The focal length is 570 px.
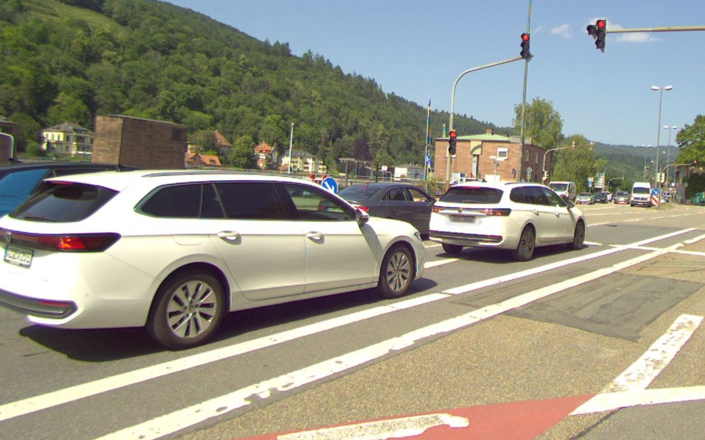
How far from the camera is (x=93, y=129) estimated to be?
79.5m

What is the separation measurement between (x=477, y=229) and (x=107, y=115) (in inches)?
3120

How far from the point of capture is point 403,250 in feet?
23.8

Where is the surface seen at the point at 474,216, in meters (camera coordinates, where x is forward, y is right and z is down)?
(10.26, 2.24, -0.05)

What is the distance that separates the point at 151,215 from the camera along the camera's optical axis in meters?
5.01

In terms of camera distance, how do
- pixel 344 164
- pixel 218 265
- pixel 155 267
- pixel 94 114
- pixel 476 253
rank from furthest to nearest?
pixel 94 114
pixel 344 164
pixel 476 253
pixel 218 265
pixel 155 267

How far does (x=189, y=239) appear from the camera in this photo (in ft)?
16.6

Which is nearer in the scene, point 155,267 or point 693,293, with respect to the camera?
point 155,267

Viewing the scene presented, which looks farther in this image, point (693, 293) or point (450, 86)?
point (450, 86)

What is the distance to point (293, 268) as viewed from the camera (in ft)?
19.4

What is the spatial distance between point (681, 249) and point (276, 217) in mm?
10590

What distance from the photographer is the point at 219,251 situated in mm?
5266

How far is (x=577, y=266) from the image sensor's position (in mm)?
9501

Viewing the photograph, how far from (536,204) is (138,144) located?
79.8 metres

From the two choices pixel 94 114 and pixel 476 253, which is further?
pixel 94 114

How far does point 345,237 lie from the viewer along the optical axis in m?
6.46

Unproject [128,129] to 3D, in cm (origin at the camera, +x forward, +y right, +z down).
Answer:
(8149, -3032, -1206)

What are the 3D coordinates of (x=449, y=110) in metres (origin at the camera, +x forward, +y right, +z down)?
(20.77, 3.61, -3.93)

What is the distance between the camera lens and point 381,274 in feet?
22.4

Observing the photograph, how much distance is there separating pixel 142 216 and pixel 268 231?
119cm

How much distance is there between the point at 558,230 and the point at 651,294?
475cm

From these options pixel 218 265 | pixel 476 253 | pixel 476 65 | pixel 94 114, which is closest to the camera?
pixel 218 265

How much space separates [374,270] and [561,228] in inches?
265
